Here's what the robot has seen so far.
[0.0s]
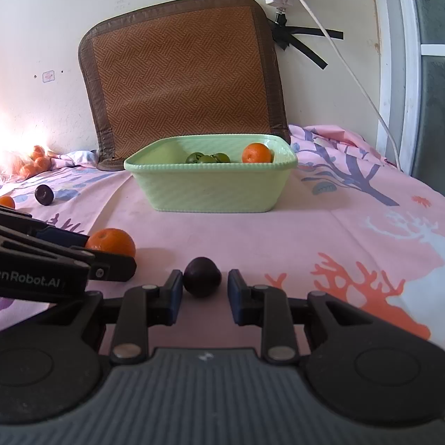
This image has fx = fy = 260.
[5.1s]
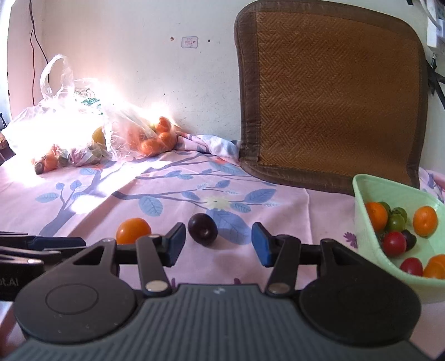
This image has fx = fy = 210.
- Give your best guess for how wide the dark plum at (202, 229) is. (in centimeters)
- 2.9 centimeters
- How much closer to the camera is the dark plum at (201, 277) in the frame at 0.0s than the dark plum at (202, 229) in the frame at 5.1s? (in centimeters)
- 3.7 centimeters
